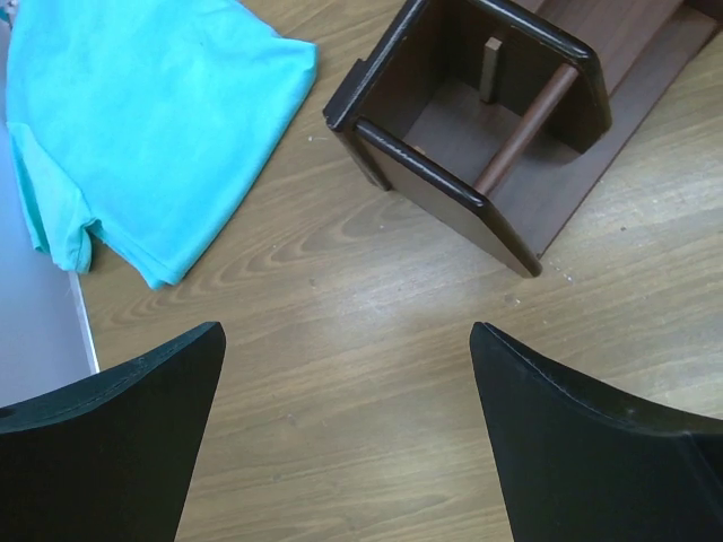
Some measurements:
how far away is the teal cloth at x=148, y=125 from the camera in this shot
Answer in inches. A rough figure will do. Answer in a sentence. The distance between the lens and the teal cloth at x=148, y=125 is 15 inches.
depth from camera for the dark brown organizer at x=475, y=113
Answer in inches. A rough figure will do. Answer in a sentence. The camera is separated from the dark brown organizer at x=475, y=113 by 11 inches.
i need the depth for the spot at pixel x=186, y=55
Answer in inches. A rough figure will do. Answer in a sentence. The camera is separated from the spot at pixel x=186, y=55 by 15 inches.
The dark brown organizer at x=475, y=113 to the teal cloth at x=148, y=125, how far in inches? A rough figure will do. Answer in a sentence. The direct distance between the dark brown organizer at x=475, y=113 and the teal cloth at x=148, y=125 works out to 11 inches.
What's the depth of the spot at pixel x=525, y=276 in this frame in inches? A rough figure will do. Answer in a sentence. In camera coordinates, the spot at pixel x=525, y=276 has a depth of 12 inches.
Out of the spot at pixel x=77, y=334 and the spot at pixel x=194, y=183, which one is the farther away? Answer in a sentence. Of the spot at pixel x=77, y=334 and the spot at pixel x=194, y=183, the more remote from the camera is the spot at pixel x=77, y=334.
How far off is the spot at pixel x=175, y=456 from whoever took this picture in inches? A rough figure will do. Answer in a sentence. By my estimate, the spot at pixel x=175, y=456 is 4 inches from the camera.
